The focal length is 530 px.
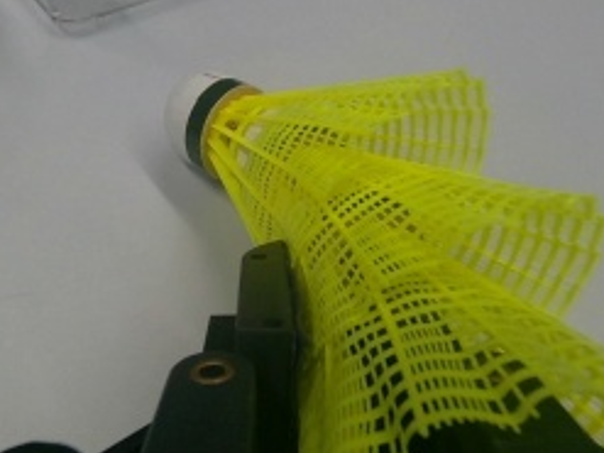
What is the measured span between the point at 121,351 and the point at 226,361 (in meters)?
0.06

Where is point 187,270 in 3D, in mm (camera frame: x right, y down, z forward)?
(-30, 11, 135)

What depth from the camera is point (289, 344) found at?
2.82 inches

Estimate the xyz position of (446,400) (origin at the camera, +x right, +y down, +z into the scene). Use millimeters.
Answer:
(17, 21, 64)

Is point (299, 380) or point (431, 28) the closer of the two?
point (299, 380)

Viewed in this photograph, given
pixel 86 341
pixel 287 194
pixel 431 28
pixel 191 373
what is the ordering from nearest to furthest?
pixel 191 373 < pixel 287 194 < pixel 86 341 < pixel 431 28

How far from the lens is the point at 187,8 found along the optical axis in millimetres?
204

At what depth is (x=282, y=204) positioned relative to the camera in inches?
3.94

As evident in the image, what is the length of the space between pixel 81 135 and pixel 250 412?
12.7 cm

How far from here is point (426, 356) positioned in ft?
0.23

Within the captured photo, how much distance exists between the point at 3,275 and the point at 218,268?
54 millimetres

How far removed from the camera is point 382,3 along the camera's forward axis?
0.22 metres

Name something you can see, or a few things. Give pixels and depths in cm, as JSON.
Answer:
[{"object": "cork", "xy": [189, 113], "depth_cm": 13.1}]

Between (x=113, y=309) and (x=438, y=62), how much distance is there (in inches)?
5.65

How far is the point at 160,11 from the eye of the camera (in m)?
0.20

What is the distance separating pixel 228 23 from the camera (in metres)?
0.20

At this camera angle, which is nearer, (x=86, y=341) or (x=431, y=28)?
(x=86, y=341)

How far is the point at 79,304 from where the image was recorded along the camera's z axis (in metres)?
0.13
